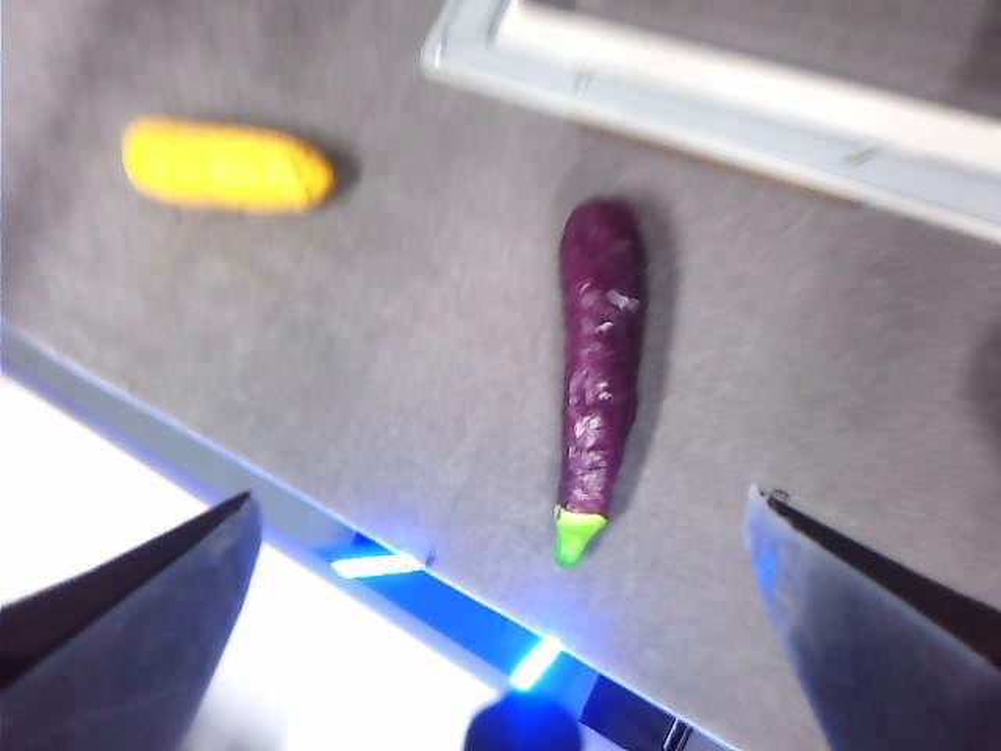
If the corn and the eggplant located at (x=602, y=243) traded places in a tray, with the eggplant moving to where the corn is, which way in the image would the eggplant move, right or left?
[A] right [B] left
[B]
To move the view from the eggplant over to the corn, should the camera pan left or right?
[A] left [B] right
[A]
